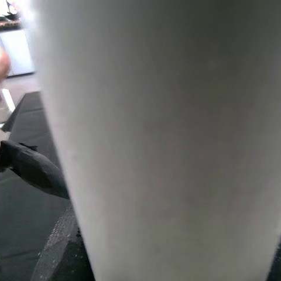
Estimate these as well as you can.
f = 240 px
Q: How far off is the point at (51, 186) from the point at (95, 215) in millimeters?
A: 130
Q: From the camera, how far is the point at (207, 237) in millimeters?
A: 57
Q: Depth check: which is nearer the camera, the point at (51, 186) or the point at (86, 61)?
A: point at (86, 61)
